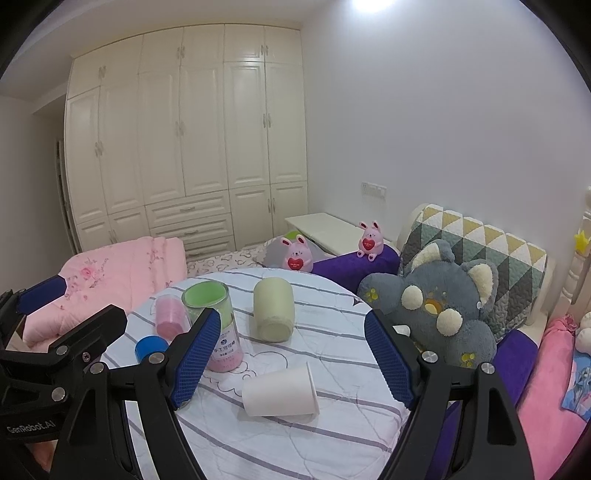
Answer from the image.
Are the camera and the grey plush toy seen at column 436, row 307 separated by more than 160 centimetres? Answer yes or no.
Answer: No
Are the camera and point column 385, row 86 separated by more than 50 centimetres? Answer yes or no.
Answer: Yes
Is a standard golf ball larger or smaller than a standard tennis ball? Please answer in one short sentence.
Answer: A standard golf ball is smaller than a standard tennis ball.
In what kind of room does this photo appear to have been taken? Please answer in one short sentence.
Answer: The photo appears to have been taken in a bedroom.
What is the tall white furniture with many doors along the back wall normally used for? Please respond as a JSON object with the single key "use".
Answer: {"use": "storing clothes and household items"}
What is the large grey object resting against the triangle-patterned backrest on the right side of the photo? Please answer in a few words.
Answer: A plush toy
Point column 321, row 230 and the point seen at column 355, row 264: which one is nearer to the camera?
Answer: point seen at column 355, row 264
